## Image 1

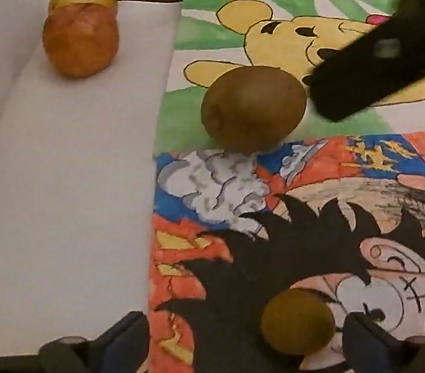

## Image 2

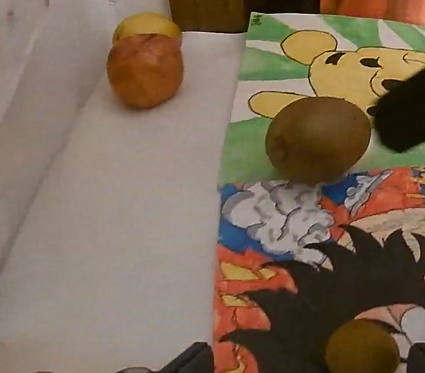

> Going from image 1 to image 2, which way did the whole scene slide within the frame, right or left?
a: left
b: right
b
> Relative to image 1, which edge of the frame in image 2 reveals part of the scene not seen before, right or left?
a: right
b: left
b
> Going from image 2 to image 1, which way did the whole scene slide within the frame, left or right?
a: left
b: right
a
